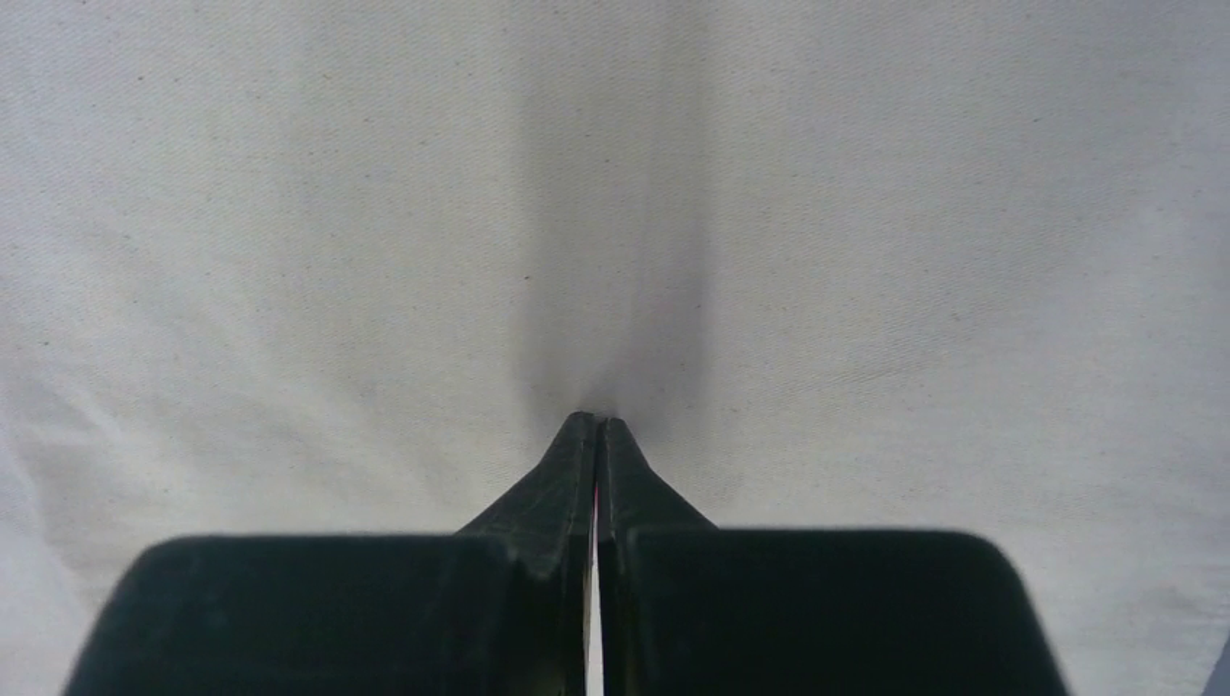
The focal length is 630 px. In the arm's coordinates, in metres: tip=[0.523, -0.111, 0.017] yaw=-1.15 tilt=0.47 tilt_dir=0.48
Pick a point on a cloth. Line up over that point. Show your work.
Cloth: pixel (808, 231)
Spot straight below the gripper: (595, 428)
Error right in the picture ≈ 0.044 m
Error up in the picture ≈ 0.048 m
Picture right, in the arm's axes = (cos(yaw), sin(yaw)) = (cos(-1.15), sin(-1.15)) = (0.408, -0.913)
Picture up, in the arm's axes = (-sin(yaw), cos(yaw)) = (0.913, 0.408)
Move = error right × picture right + error up × picture up = 0.044 × (0.408, -0.913) + 0.048 × (0.913, 0.408) = (0.062, -0.021) m
Target = tip + move = (0.523, -0.111) + (0.062, -0.021) = (0.585, -0.132) m
Length of the move = √(0.062² + (-0.021)²) = 0.065 m
Lined up before the move (within 0.02 m)? 0.065 ≥ 0.02, so no
